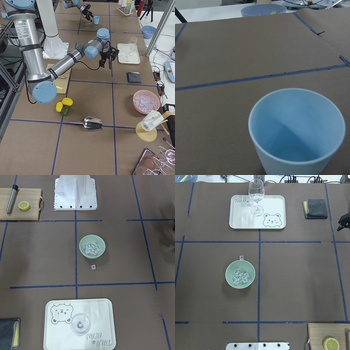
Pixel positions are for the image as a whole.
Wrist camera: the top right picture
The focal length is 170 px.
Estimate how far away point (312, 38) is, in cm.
45.9
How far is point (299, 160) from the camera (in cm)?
19.2
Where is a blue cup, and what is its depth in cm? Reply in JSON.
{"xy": [296, 131], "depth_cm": 18.8}
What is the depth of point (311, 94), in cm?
16.1
